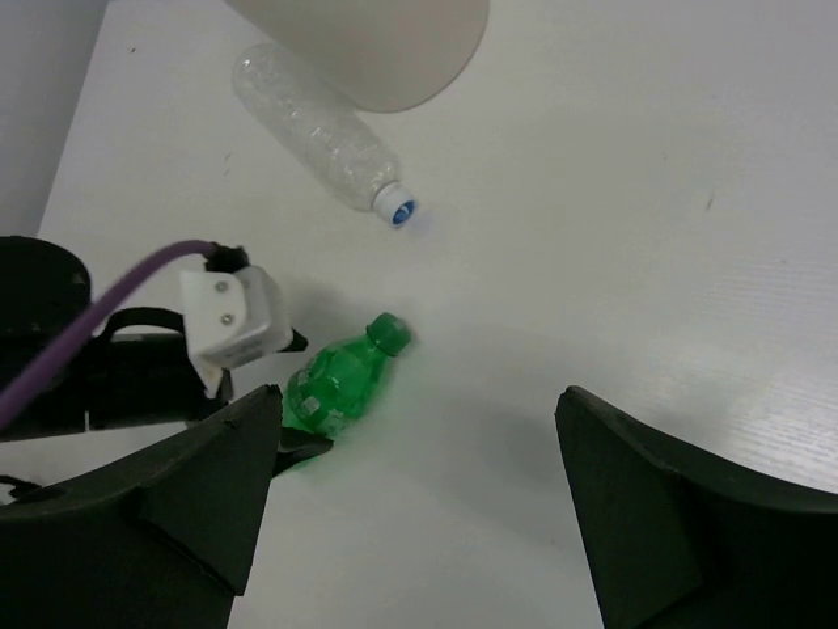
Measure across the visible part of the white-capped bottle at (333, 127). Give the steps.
True span ≈ 6.8 cm
Edges: (301, 161), (352, 109)
Span in pixels = sqrt((352 - 301)^2 + (161 - 109)^2) = 73 px
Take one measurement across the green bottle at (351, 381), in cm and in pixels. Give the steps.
True span ≈ 5.6 cm
Edges: (323, 350), (371, 404)
Span in pixels = sqrt((371 - 323)^2 + (404 - 350)^2) = 72 px
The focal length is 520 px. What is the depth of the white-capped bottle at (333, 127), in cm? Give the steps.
Distance from the camera = focal length * true span / span in pixels = 520 * 6.8 / 73 = 48.4 cm
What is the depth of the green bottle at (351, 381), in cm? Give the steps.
Distance from the camera = focal length * true span / span in pixels = 520 * 5.6 / 72 = 40.4 cm
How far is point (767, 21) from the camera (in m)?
0.331
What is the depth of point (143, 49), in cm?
67.4
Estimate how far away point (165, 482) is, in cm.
8.0
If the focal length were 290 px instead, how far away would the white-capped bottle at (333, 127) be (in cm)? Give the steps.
Distance from the camera = focal length * true span / span in pixels = 290 * 6.8 / 73 = 27.0 cm
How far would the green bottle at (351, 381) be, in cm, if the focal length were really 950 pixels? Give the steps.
Distance from the camera = focal length * true span / span in pixels = 950 * 5.6 / 72 = 73.9 cm
